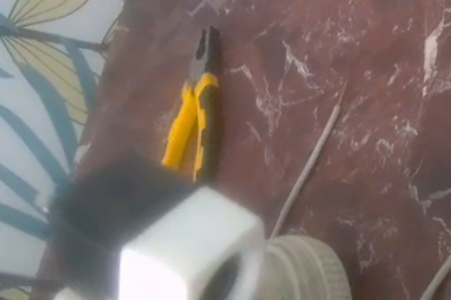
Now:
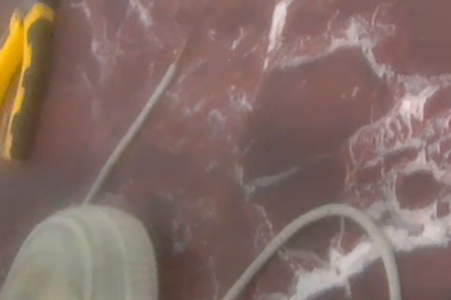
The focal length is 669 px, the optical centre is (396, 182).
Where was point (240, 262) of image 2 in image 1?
[427, 270]
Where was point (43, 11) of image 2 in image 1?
[210, 79]
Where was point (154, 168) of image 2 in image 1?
[331, 199]
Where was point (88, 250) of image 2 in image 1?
[293, 270]
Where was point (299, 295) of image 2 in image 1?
out of view
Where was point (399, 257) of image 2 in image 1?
out of view
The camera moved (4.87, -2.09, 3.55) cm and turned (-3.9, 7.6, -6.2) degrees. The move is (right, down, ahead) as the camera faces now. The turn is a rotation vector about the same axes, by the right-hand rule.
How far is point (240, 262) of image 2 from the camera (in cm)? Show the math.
In image 1: (427, 270)
Lens distortion: small, but non-square pixels can throw off triangulation
Depth by eye ≈ 37.7 cm
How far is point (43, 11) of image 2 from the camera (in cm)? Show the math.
In image 1: (210, 79)
Lens distortion: small, but non-square pixels can throw off triangulation
Depth by eye ≈ 53.0 cm
